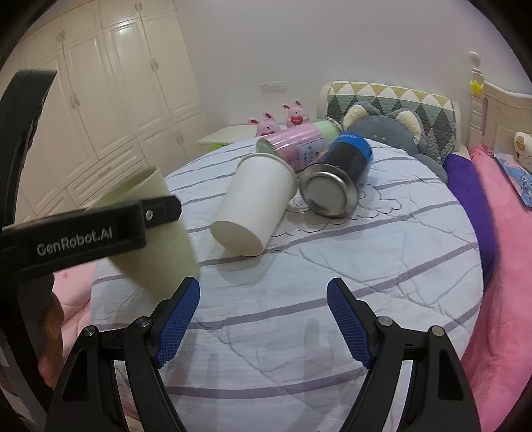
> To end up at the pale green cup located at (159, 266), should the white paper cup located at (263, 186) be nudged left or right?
left
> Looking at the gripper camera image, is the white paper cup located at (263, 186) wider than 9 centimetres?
No
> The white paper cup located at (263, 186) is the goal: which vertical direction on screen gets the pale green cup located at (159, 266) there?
up
